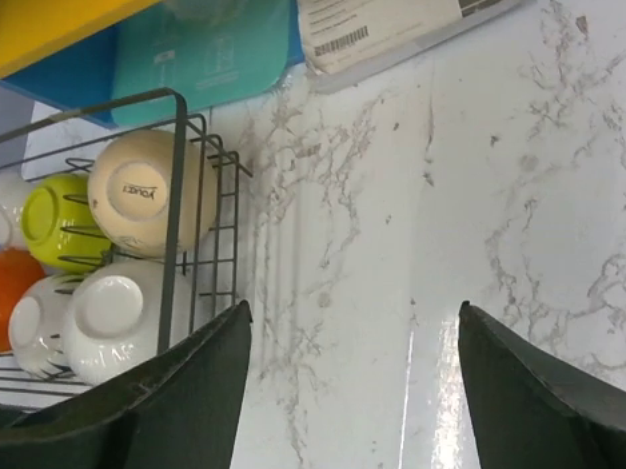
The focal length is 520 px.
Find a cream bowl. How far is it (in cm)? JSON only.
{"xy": [36, 317], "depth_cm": 49.9}
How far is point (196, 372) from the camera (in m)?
0.100
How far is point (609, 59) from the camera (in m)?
0.360
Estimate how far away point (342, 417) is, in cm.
41.2
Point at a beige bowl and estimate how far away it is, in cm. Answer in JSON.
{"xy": [131, 173], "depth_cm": 40.5}
